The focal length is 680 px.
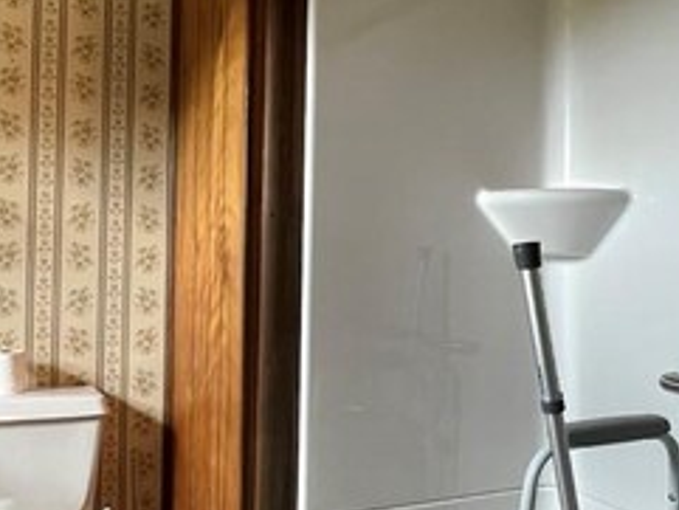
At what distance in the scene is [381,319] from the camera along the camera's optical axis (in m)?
1.40

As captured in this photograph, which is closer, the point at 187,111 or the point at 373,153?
the point at 373,153

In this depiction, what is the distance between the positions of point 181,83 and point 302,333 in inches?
36.6

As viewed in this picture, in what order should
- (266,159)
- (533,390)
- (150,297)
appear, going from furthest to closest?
(150,297) > (533,390) > (266,159)

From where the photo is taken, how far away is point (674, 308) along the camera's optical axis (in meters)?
1.34

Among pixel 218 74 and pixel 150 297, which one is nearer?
pixel 218 74

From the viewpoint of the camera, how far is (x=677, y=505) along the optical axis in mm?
1240

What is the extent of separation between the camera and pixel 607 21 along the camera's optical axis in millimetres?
1501

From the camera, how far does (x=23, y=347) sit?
1818mm

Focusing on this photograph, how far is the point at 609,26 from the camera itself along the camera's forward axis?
1.49 metres

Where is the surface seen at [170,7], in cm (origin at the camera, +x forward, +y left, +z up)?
(197, 49, 72)

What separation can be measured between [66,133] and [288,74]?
0.84m

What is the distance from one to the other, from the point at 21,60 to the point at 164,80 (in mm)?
375

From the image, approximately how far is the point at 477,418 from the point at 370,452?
0.90 ft

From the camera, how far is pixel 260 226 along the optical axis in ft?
4.32

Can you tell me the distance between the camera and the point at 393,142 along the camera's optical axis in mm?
1412

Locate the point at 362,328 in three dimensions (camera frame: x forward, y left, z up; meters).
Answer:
(1.38, -0.05, -0.15)

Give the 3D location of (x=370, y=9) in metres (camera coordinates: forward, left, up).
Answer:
(1.39, -0.06, 0.51)

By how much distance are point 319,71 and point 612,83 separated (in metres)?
0.66

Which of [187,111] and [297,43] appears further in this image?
[187,111]

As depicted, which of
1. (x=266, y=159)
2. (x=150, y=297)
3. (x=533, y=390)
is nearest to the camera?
(x=266, y=159)

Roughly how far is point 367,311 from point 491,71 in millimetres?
623

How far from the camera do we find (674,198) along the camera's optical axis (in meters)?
1.35
